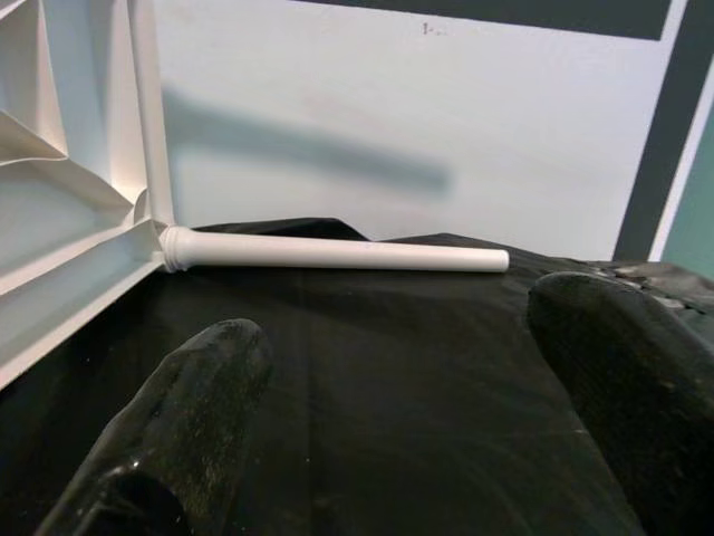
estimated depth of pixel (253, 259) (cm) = 49.6
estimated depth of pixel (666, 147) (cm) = 79.4
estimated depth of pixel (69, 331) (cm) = 31.5
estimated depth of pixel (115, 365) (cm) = 33.2
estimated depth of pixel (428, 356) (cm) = 38.2
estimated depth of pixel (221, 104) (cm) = 62.7
